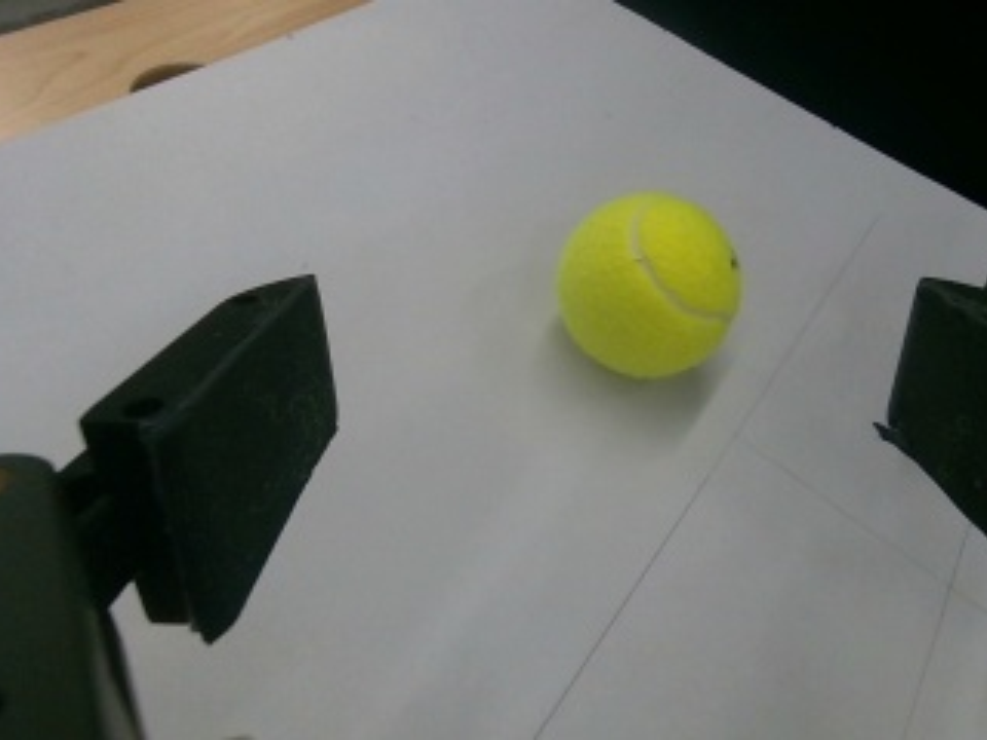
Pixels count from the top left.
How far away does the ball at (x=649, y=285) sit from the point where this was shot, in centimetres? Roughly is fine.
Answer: 22
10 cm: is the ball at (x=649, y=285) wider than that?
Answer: No.
